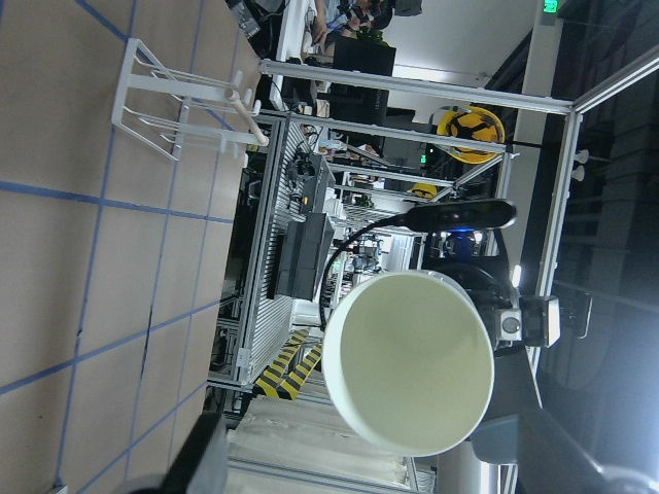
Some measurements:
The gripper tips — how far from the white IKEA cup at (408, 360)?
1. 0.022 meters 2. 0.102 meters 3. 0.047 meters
2.
